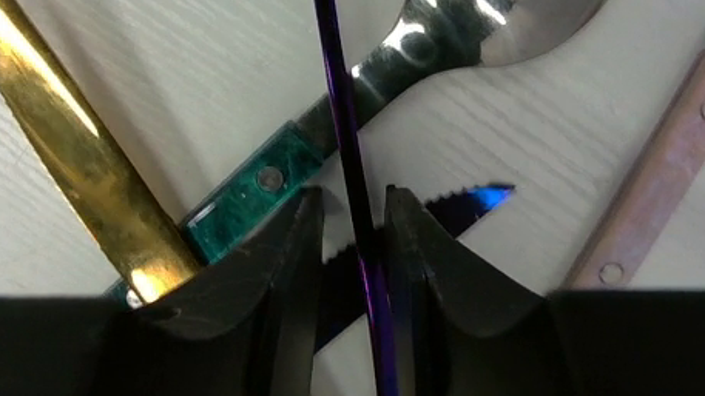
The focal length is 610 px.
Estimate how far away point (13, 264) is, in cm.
15.5
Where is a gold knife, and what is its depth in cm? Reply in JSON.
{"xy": [87, 162], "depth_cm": 13.9}
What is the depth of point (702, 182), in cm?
14.9
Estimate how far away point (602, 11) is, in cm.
14.0
